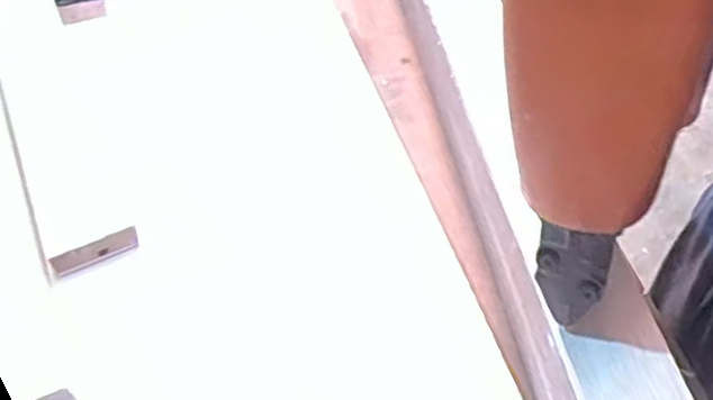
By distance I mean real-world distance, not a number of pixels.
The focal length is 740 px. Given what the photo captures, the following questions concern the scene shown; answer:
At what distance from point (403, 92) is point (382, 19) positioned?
0.299ft

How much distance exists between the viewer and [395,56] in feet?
1.757

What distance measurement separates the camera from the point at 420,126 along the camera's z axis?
1.591 feet

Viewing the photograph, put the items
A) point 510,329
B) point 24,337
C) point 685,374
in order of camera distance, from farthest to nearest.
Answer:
point 24,337
point 510,329
point 685,374

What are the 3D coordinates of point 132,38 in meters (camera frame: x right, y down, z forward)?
(-0.171, -0.123, 0.563)

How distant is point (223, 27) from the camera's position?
1.870 feet

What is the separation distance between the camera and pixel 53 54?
0.569 m

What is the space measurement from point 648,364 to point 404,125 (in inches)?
9.34

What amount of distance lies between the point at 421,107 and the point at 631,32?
30.9 cm

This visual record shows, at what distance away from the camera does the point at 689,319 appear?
49.8 cm

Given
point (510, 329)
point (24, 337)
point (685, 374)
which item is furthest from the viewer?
point (24, 337)

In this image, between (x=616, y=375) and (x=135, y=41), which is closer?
(x=616, y=375)

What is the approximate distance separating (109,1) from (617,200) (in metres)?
0.457

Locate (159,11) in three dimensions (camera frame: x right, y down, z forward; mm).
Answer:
(-149, -142, 559)

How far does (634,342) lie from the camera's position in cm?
30.5

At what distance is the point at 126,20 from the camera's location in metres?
0.563

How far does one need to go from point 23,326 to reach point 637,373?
43.3 centimetres

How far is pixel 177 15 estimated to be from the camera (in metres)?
0.561

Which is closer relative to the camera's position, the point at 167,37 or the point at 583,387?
the point at 583,387

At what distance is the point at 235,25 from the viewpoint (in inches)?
22.69

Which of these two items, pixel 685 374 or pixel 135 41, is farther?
pixel 135 41

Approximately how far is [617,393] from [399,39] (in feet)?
1.086

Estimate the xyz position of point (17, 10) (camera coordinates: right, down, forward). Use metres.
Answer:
(-0.257, -0.143, 0.560)
